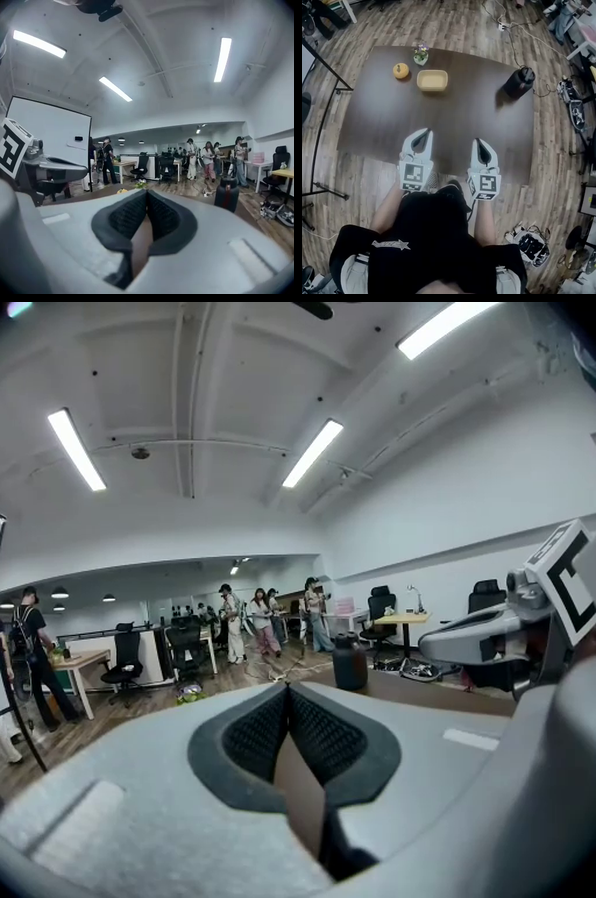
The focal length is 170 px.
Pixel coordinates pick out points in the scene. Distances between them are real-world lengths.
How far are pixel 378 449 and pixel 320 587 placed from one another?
10.427 ft

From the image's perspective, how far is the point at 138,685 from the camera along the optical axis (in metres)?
2.04

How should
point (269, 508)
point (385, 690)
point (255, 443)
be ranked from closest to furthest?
point (385, 690) → point (255, 443) → point (269, 508)

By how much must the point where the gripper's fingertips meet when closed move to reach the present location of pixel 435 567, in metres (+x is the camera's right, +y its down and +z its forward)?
(2.013, -0.514, 2.109)

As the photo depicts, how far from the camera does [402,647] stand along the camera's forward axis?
2781 mm

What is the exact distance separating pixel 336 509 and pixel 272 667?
11.387ft

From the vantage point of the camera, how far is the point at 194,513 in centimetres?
275.2

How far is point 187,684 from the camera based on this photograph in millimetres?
2433

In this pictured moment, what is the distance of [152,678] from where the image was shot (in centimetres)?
222.3

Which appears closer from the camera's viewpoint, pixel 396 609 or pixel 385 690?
pixel 385 690

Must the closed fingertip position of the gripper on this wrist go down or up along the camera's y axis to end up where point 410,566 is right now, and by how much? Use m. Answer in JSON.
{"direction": "up", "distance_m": 0.577}

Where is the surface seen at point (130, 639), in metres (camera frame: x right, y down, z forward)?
(-2.568, 0.615, 1.985)

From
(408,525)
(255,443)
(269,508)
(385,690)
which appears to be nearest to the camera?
(385,690)

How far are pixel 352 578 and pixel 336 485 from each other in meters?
1.87

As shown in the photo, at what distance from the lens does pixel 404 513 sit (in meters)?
2.35

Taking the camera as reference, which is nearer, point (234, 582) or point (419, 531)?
point (419, 531)

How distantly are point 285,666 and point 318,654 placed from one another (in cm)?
76.1

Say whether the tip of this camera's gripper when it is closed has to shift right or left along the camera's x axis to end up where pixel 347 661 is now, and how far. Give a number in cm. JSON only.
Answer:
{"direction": "right", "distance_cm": 19.0}

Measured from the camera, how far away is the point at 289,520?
12.124 feet

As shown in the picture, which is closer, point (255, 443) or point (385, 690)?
point (385, 690)

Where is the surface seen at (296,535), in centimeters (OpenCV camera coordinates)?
(-2.9, -143.9, 375.2)

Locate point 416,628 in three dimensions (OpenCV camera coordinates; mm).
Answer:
(1936, 466, 2586)

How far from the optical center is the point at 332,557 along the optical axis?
154.15 inches

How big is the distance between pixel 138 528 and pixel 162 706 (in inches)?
115.37

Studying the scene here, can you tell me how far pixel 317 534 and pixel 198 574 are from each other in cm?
360.9

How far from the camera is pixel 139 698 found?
1818 mm

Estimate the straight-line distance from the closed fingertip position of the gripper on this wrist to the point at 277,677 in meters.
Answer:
2.76
